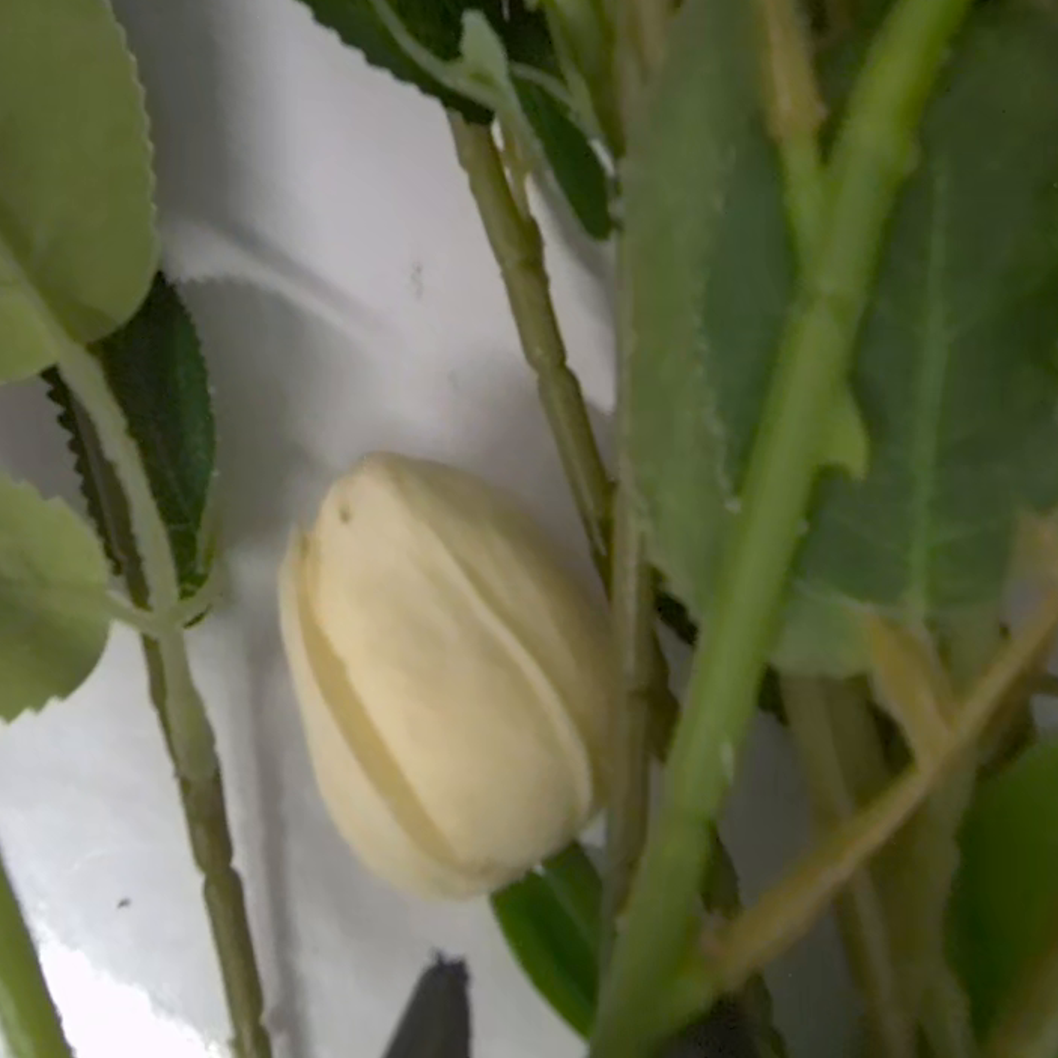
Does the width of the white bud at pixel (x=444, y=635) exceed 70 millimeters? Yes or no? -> No
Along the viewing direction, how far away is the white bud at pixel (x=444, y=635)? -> Approximately 95 millimeters
